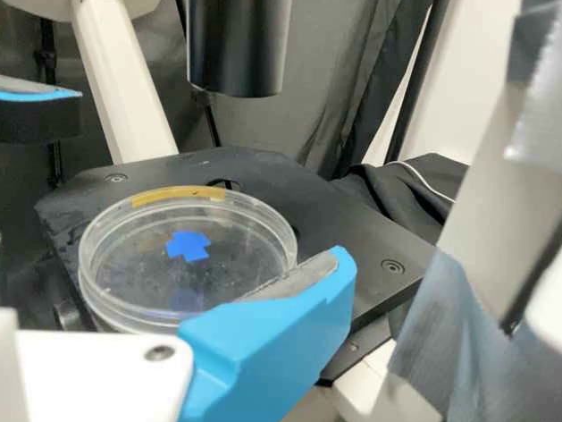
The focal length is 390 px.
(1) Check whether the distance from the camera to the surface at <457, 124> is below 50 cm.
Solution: no
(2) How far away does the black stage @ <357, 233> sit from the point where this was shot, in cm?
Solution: roughly 24 cm
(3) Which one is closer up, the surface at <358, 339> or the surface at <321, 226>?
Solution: the surface at <358, 339>
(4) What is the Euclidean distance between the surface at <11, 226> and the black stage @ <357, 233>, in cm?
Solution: roughly 87 cm
